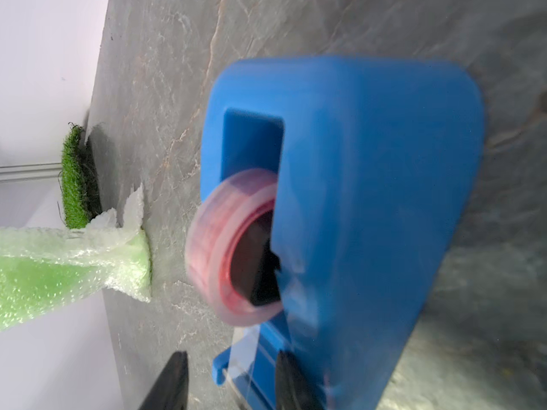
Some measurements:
estimated depth of the spot at <57, 364>: 0.65 m.
the spot at <71, 337> camera distance: 0.68 m.
Euclidean the spot at <57, 364>–the spot at <71, 337>: 0.06 m.
depth of the spot at <502, 12>: 0.07 m.
nearer to lens (the spot at <195, 323> / the spot at <423, 403>): The spot at <423, 403>.
the spot at <323, 228> z distance from camera: 0.06 m.
measured depth of the spot at <156, 117>: 0.24 m.
